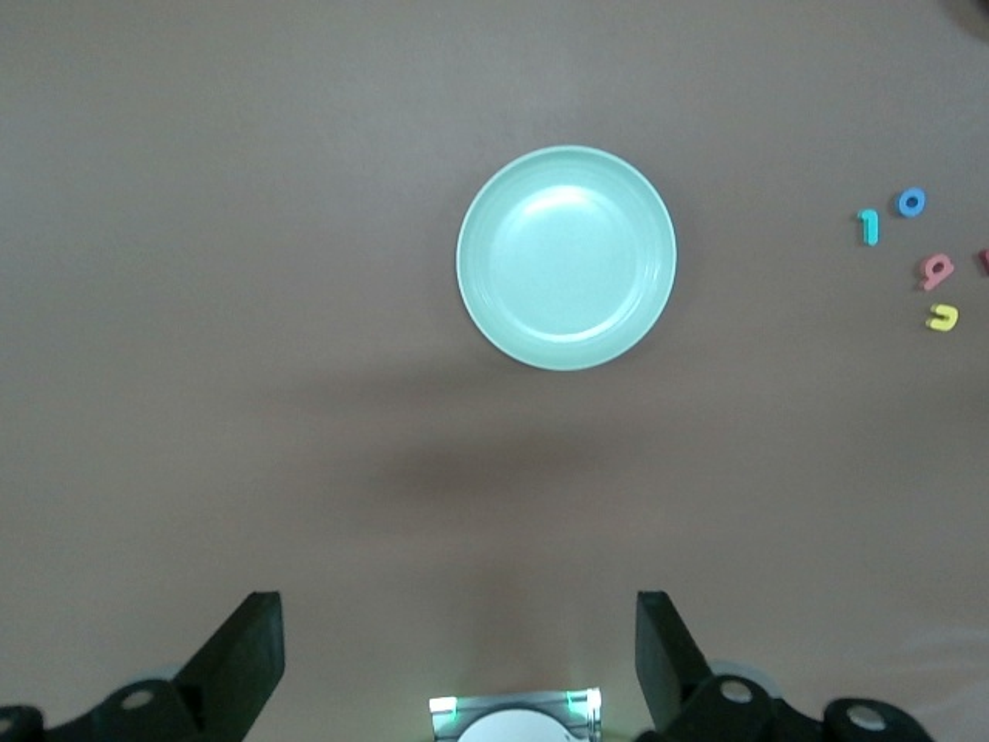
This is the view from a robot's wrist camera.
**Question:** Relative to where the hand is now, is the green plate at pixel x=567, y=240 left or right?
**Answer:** right

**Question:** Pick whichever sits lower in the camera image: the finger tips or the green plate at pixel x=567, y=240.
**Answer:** the finger tips

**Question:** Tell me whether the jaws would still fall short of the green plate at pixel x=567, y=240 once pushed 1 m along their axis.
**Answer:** no

